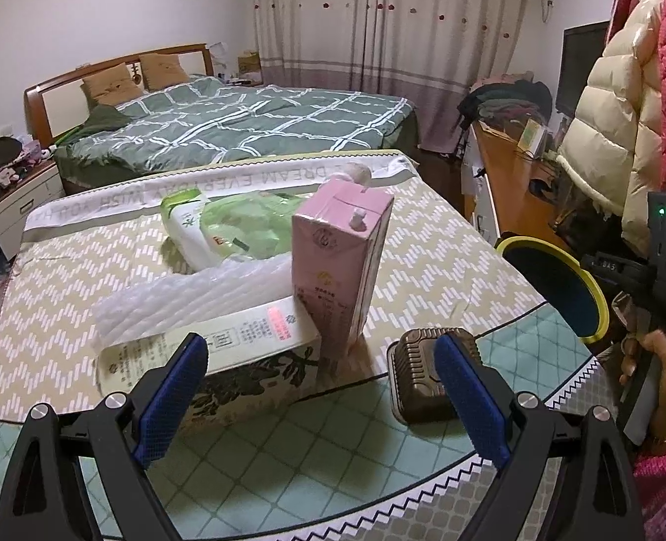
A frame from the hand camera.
1. Locate the green packet and estimate the distance from the camera (inches).
(231, 228), 9.3 in
2. At which pixel can you see the bin, and how far away, in inches?
(561, 281), 17.6 in
3. Find the pink carton and give the pixel.
(339, 268)
